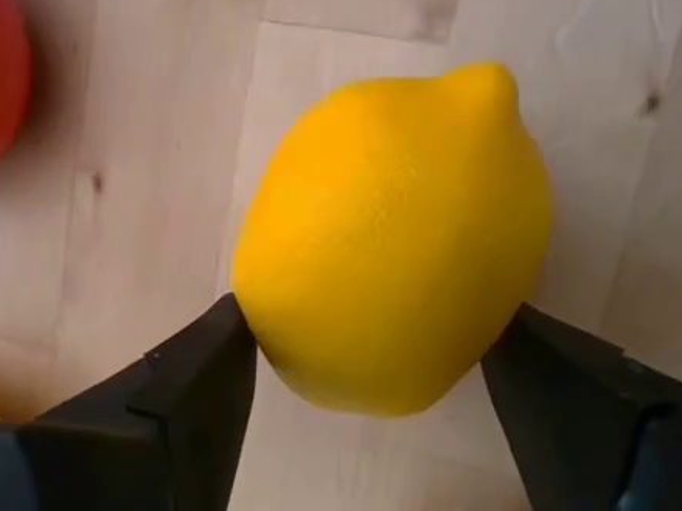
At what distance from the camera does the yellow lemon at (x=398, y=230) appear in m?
0.074

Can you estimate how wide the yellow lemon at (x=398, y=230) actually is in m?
0.054

